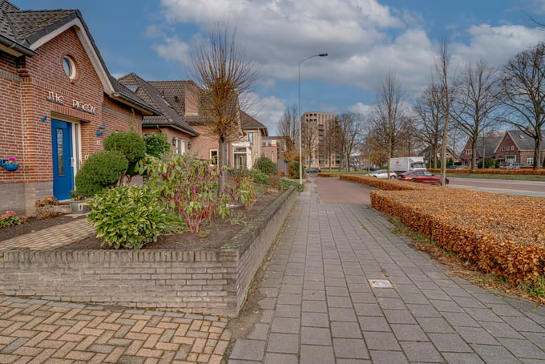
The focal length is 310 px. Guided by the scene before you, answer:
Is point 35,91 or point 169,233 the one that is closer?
point 169,233

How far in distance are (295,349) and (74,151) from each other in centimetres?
901

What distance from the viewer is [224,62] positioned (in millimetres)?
7880

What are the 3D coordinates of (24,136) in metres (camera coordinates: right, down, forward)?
(-5.59, -1.02, 6.85)

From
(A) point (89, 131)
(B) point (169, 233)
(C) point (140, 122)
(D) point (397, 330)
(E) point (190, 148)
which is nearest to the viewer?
(D) point (397, 330)

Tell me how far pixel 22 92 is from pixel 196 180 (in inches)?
202

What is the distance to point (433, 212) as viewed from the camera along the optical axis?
651cm

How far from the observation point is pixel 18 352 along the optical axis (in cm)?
254

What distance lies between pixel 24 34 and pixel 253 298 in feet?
24.9

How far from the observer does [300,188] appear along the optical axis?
20.0 metres

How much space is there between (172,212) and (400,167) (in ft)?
160

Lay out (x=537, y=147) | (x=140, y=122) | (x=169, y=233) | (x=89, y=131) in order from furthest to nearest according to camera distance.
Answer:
(x=537, y=147)
(x=140, y=122)
(x=89, y=131)
(x=169, y=233)

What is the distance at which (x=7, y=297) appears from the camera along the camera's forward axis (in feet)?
11.3

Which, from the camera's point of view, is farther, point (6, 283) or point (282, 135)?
point (282, 135)

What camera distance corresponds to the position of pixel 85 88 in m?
8.81

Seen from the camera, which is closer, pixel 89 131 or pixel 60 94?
pixel 60 94

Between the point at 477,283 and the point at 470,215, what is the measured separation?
2234 millimetres

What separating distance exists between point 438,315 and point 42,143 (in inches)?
332

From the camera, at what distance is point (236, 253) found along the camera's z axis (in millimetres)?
3236

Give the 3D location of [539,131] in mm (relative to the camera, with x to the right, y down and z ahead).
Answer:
(30339, -5789, 35035)

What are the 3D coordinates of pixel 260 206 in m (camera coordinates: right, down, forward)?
(-0.32, 0.62, 7.85)

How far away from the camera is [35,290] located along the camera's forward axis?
3433mm

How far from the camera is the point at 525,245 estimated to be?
3.79 m
